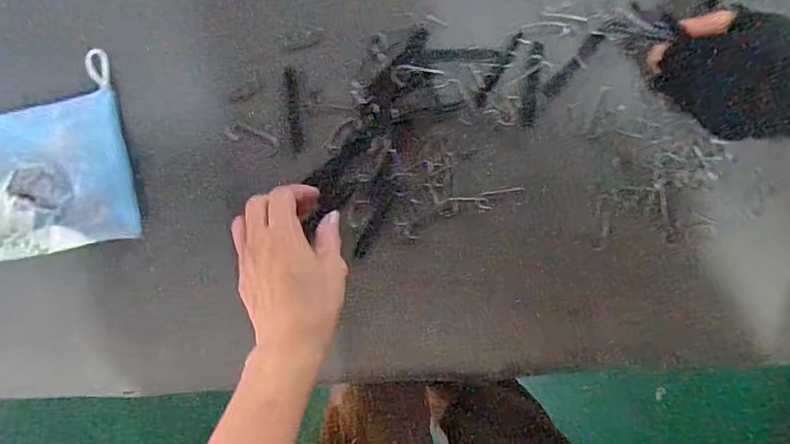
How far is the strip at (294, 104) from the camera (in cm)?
42.1
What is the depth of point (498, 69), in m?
0.410
